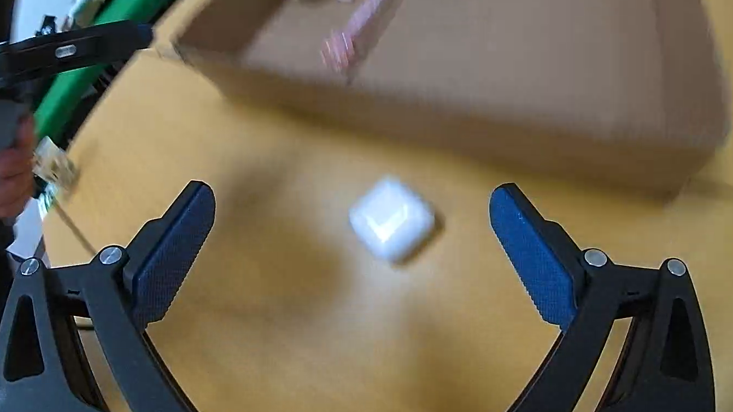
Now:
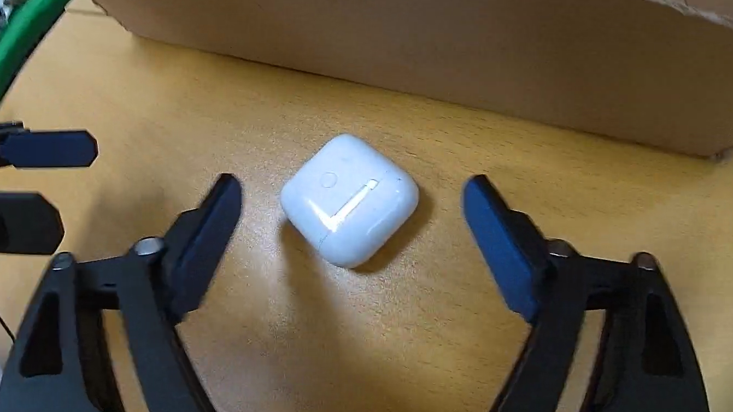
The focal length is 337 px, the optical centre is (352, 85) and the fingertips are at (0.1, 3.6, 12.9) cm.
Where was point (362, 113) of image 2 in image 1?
[403, 163]
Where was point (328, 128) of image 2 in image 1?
[380, 171]
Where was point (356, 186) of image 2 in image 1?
[397, 211]
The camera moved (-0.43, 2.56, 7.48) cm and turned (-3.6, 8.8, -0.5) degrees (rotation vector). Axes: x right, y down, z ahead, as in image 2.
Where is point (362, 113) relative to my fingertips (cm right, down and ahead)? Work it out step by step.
Match in image 1: (403, 163)
Lens distortion: too large to triangulate
Depth ≈ 15.4 cm
Right of the camera = (x - centre x) × depth / focal length = (362 - 352) × 15.4 / 337 = 0.5 cm
Down from the camera = (y - centre y) × depth / focal length = (113 - 85) × 15.4 / 337 = 1.3 cm
Offset = (right, down, depth) - fingertips = (0.5, 1.3, 15.4) - (0.1, 3.6, 12.9) = (0.4, -2.3, 2.5) cm
Would closing now pinch that exact spot? no
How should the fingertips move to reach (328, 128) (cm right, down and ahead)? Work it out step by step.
Match in image 1: (380, 171)
Lens distortion: too large to triangulate
Depth ≈ 15.3 cm
Right of the camera = (x - centre x) × depth / focal length = (328 - 352) × 15.3 / 337 = -1.1 cm
Down from the camera = (y - centre y) × depth / focal length = (128 - 85) × 15.3 / 337 = 2.0 cm
Offset = (right, down, depth) - fingertips = (-1.1, 2.0, 15.3) - (0.1, 3.6, 12.9) = (-1.2, -1.6, 2.4) cm
Would closing now pinch that exact spot? no
